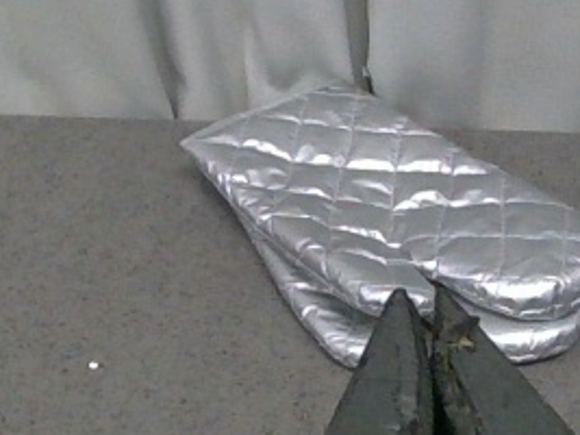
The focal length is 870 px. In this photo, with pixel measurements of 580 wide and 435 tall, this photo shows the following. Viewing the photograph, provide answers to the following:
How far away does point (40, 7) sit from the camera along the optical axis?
2.095ft

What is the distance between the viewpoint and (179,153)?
65.1 cm

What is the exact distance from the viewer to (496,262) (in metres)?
0.483

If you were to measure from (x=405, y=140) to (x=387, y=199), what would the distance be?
5.6cm

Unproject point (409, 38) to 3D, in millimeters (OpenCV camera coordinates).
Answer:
(87, -130, 621)

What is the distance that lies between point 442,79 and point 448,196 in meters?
0.138

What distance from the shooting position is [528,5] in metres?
0.620

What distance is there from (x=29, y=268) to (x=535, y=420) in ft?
1.655

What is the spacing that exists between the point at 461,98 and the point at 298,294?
0.794ft

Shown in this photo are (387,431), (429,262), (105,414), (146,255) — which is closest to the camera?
(387,431)

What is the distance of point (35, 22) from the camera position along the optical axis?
0.646 metres

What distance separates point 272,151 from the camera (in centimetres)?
58.6

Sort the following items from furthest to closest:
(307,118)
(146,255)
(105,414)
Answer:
1. (307,118)
2. (146,255)
3. (105,414)

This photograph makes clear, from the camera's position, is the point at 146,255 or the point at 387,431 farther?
the point at 146,255

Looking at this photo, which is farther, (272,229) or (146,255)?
(146,255)

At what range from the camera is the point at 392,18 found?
2.007 feet

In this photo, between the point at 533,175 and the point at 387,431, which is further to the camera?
the point at 533,175

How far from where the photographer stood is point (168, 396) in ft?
1.524

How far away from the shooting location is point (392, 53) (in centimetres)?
63.1

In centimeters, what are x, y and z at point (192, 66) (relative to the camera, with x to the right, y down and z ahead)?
(-7.5, -11.7, 66.6)

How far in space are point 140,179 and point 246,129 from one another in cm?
8.6

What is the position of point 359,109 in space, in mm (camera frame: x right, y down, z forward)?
(50, -77, 618)
